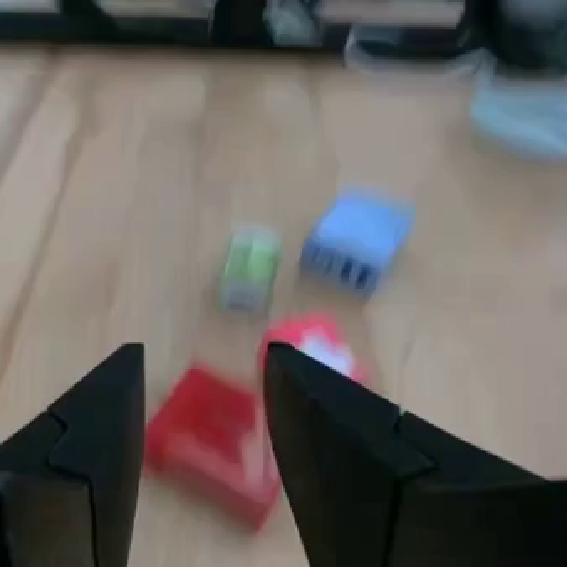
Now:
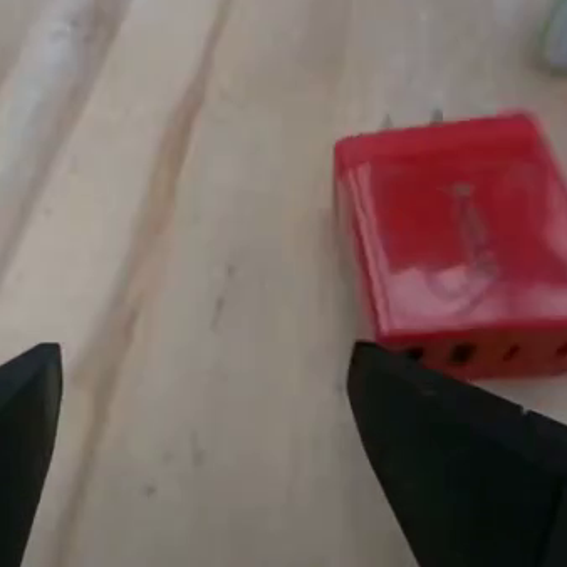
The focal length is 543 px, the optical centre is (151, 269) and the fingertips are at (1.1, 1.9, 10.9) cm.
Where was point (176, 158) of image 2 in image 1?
[7, 348]
